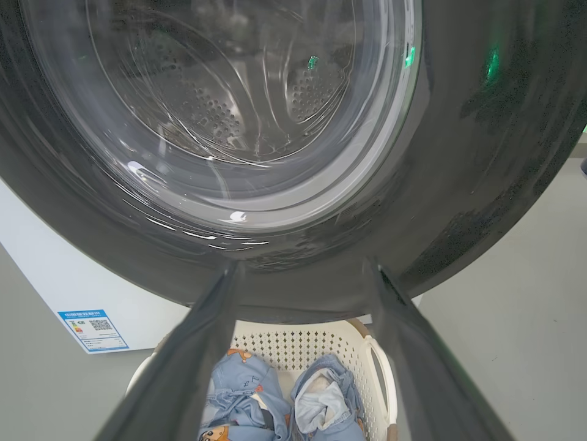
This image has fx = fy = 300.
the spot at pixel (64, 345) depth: 547 millimeters
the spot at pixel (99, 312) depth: 448 millimeters
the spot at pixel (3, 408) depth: 460 millimeters
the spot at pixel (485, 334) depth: 546 millimeters
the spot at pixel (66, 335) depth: 565 millimeters
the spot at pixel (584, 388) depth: 458 millimeters
